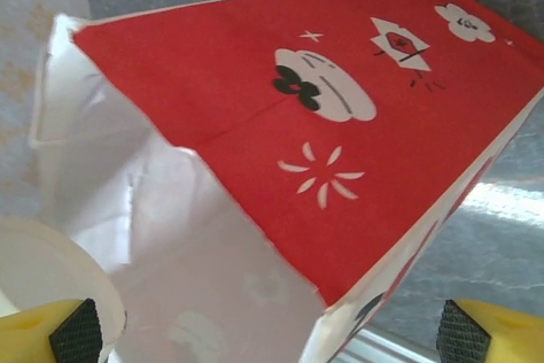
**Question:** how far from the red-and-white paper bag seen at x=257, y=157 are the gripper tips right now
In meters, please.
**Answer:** Distance is 0.044 m.

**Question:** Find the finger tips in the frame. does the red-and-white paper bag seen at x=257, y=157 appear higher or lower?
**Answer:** In the frame, the red-and-white paper bag seen at x=257, y=157 appears higher than the finger tips.

